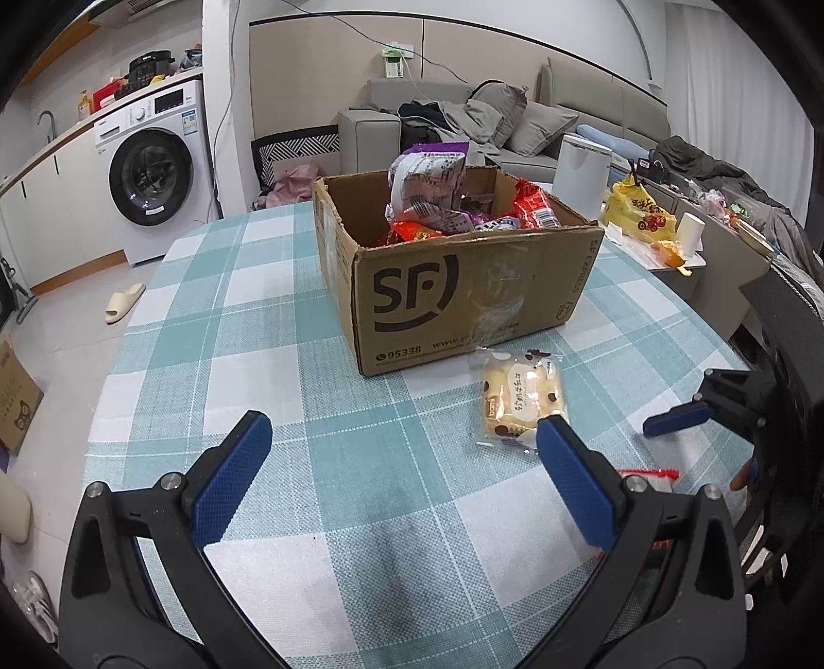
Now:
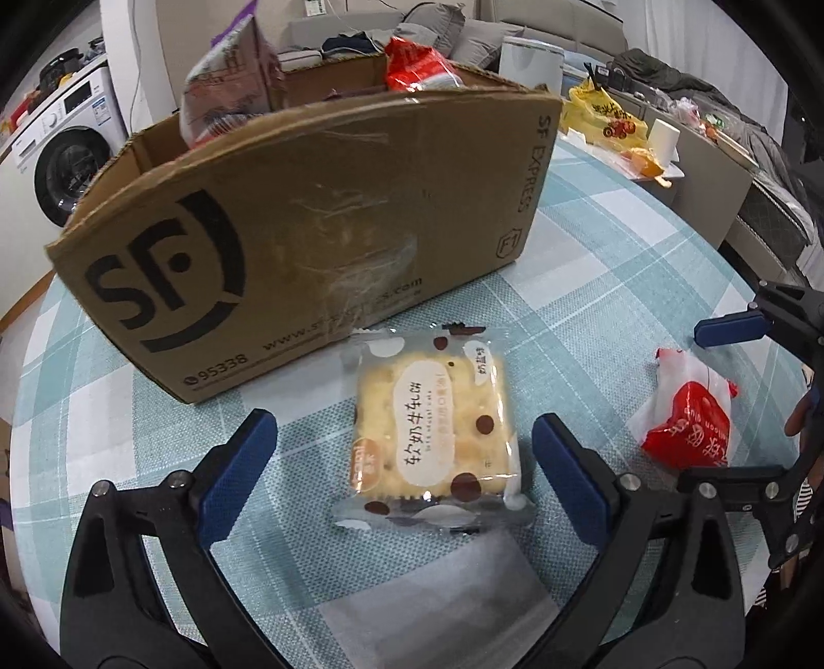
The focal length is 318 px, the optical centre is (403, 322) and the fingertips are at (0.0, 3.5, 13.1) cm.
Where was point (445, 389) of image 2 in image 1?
[532, 378]
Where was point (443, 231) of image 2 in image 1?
[536, 298]
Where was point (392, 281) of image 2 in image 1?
[506, 321]
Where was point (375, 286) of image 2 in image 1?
[498, 322]
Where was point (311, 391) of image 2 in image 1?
[449, 378]
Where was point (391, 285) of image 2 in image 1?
[504, 323]
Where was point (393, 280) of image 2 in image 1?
[506, 321]
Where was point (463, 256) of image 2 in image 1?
[540, 314]
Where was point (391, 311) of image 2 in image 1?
[498, 339]
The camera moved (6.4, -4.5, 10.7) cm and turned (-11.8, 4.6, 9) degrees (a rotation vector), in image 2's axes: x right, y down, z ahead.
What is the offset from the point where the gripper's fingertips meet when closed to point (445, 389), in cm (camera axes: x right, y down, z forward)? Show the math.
Same point in image 1: (532, 378)
Lens distortion: small
Corrected for the turn = (532, 378) rotated by (11.8, -4.6, -9) degrees = (504, 293)
Disparity in y = 293 - 389 = -96 px
Pixels from centre = 293 - 322 = -29 px
Depth = (focal length · move down - pixels from centre · move ahead) / disparity = (318 · (-4.5) - (-29) · 10.7) / (-96) = (-1431 - (-310.3)) / (-96) = -1120.7 / (-96) = 11.7 cm
Right of the camera = (x - centre x) · depth / focal length = (445 - 403) · 11.7 / 318 = 1.5 cm
Down from the camera = (y - centre y) · depth / focal length = (389 - 322) · 11.7 / 318 = 2.5 cm
Offset = (right, down, depth) - fingertips = (1.5, 2.5, 11.7) - (0.0, 3.5, 13.1) = (1.5, -1.0, -1.4) cm
If I closed now, would that point be between the fingertips? maybe
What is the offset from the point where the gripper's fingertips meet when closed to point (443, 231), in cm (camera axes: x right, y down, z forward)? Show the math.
Same point in image 1: (536, 298)
Lens distortion: too large to triangulate
Estimated depth ≈ 13.8 cm
Right of the camera ≈ 1.8 cm
Down from the camera ≈ -4.1 cm
Offset = (right, down, depth) - fingertips = (1.8, -4.1, 13.8) - (0.0, 3.5, 13.1) = (1.8, -7.6, 0.7) cm
If I closed now, would that point be between the fingertips? no
